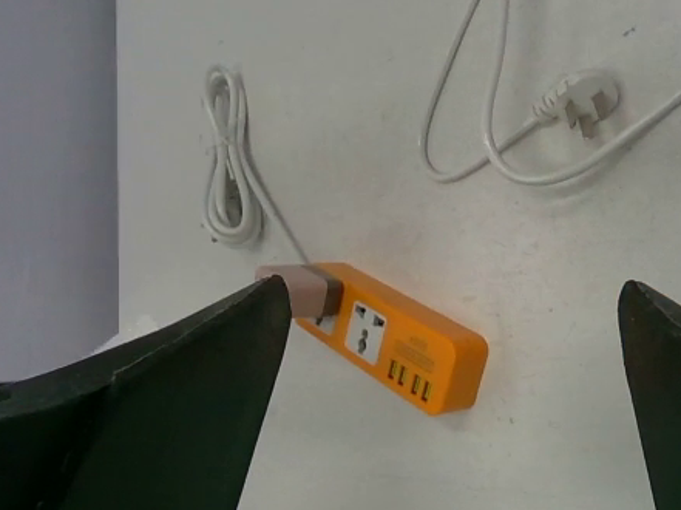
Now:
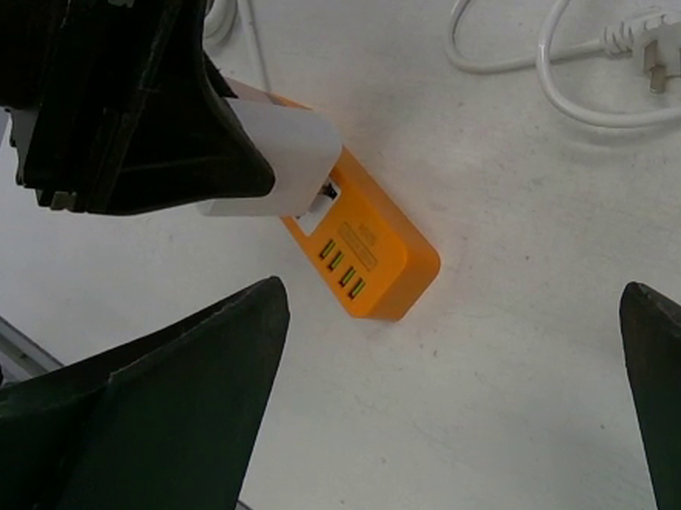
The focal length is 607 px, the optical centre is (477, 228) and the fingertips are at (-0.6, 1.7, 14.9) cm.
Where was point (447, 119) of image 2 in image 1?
[448, 226]
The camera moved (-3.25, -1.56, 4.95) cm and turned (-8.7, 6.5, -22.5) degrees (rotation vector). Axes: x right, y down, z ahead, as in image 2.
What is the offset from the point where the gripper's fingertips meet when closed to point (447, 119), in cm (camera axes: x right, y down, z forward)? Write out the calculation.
Match in image 1: (448, 226)
Lens distortion: small
Without the rotation = (448, 226) rotated by (8.7, -6.5, 22.5) degrees = (400, 110)
Shift in x = 400 - 447 = -47 px
Pixels from centre = 400 - 477 = -77 px
Depth = (focal length · move right - pixels from centre · move ahead) / shift = (607 · (-3.25) - (-77) · 4.95) / (-47) = (-1972.75 - (-381.15)) / (-47) = -1591.6 / (-47) = 33.9 cm
Right of the camera = (x - centre x) · depth / focal length = (447 - 477) · 33.9 / 607 = -1.7 cm
Down from the camera = (y - centre y) · depth / focal length = (119 - 228) · 33.9 / 607 = -6.1 cm
Offset = (right, down, depth) - fingertips = (-1.7, -6.1, 33.9) - (-0.6, 1.7, 14.9) = (-1.1, -7.8, 19.0) cm
Between the fingers? no
